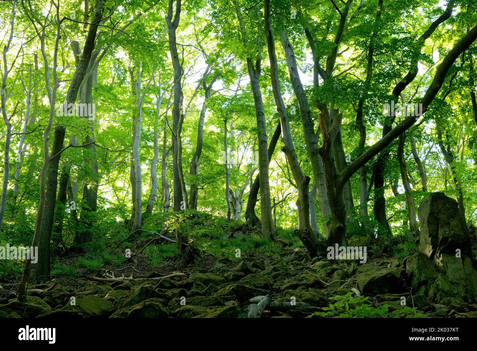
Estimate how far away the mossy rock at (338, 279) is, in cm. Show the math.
Endpoints: (342, 269), (333, 287)
True span ≈ 35.4 cm
Span in the image = √((342 - 333)² + (287 - 269)²) = 20 px
Focal length ≈ 340 px
Distance from the camera = focal length · true span / span in the image = 340 · 35.4 / 20 = 601.8 cm
